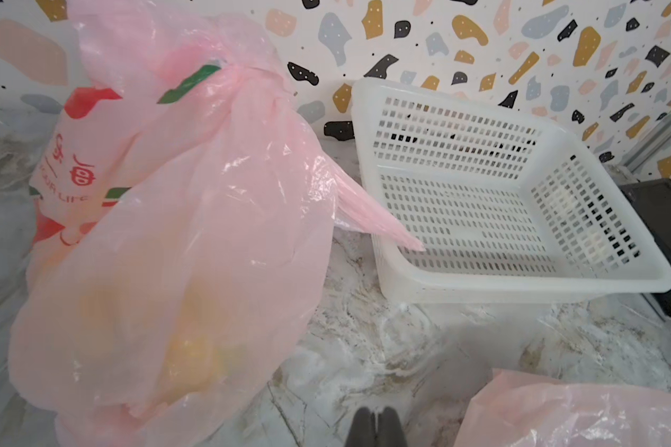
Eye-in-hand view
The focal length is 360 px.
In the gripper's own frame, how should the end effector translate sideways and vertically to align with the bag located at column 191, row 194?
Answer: Left 3.4 inches, then up 1.0 inches.
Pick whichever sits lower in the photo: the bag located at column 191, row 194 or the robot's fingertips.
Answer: The robot's fingertips.
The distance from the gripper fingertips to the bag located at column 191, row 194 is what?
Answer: 5.0 inches.
